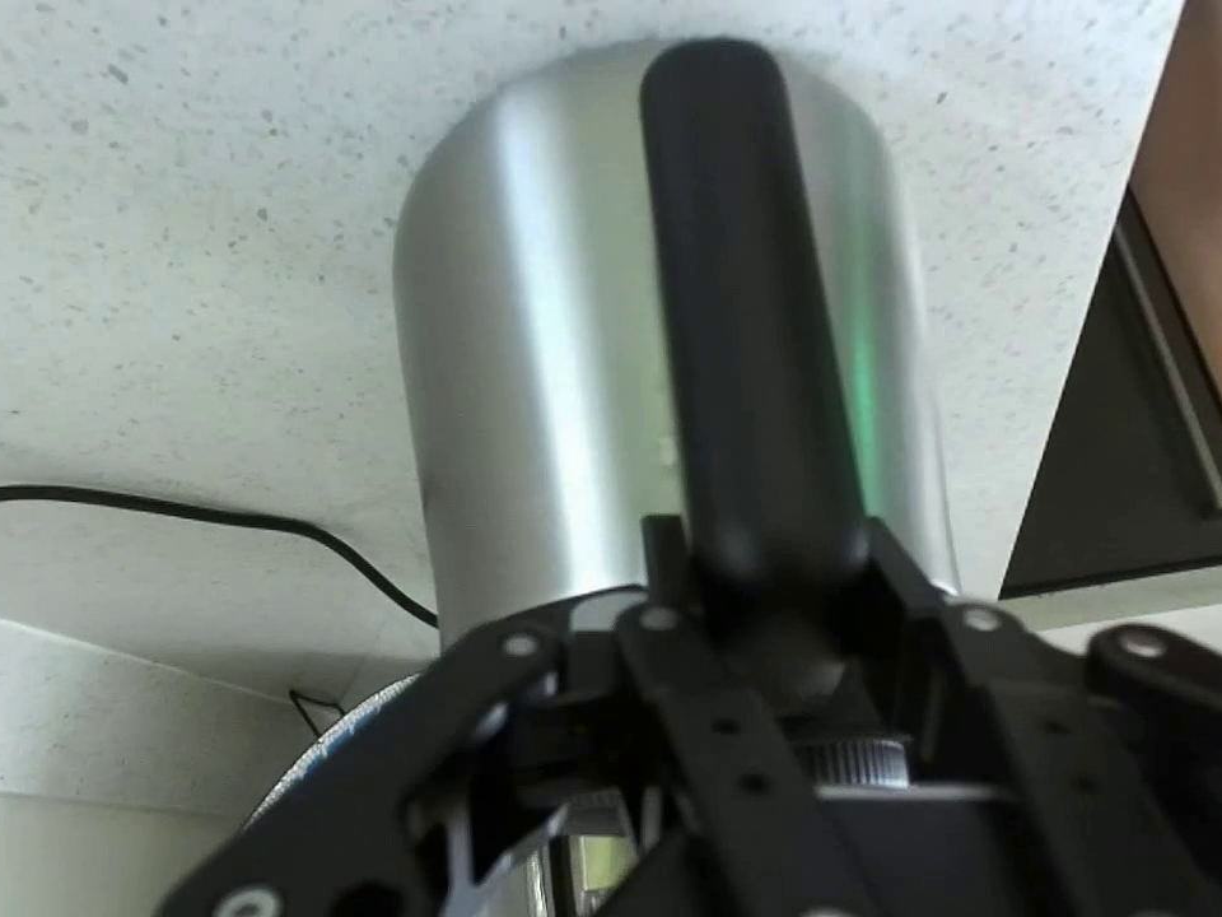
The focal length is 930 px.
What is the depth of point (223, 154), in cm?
25.8
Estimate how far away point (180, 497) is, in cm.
45.5
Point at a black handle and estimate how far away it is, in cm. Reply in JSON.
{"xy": [766, 456], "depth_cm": 14.8}
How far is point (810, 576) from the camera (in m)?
0.14
